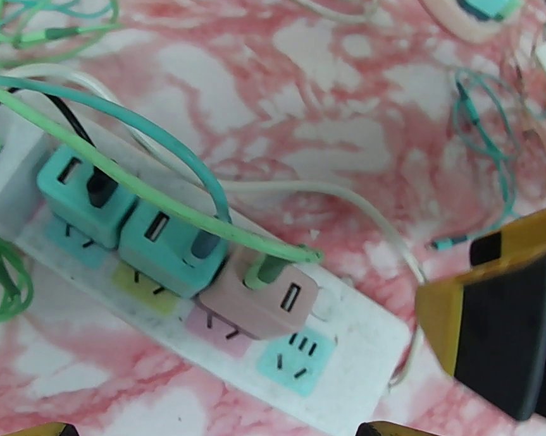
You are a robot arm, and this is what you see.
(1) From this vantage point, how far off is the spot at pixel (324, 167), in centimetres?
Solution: 28.4 cm.
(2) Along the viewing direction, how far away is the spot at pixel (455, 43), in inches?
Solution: 14.9 in.
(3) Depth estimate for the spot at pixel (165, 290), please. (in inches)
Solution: 7.9 in.
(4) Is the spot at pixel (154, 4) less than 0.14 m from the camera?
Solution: Nope.
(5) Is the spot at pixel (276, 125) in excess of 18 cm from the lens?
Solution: Yep.
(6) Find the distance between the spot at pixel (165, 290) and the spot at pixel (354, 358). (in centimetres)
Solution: 10.8 cm.
